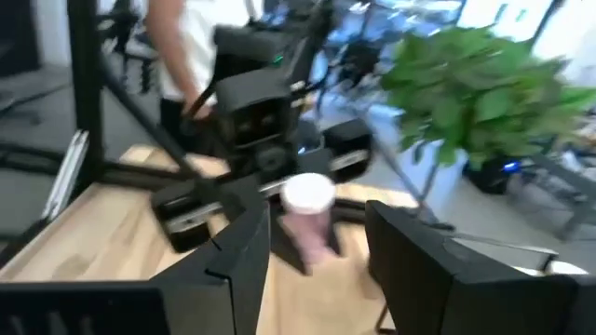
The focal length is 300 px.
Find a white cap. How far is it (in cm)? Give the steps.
Pixel: (309, 189)
Opposite edges: (281, 194), (334, 194)
Size in pixels = 334 - 281 = 53 px
Real size ~ 2.9 cm
Distance = focal length * real size / size in pixels = 300 * 2.9 / 53 = 16.4 cm
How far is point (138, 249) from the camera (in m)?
0.478
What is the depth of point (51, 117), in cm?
270.5
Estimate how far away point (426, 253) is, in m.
0.069
